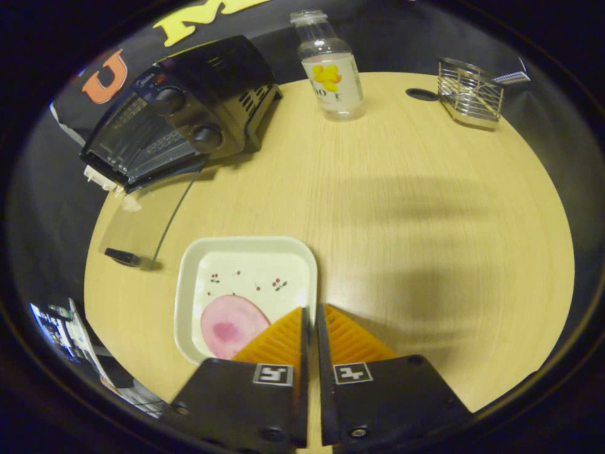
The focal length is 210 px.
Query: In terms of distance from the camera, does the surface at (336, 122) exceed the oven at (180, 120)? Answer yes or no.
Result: yes
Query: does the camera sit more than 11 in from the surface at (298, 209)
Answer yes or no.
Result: no
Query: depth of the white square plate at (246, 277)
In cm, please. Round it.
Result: It's 16 cm away.
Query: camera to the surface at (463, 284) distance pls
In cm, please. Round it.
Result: Somewhere near 11 cm.
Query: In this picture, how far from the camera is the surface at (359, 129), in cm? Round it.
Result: 21 cm, roughly.
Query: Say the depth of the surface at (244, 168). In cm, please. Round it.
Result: That's 24 cm.
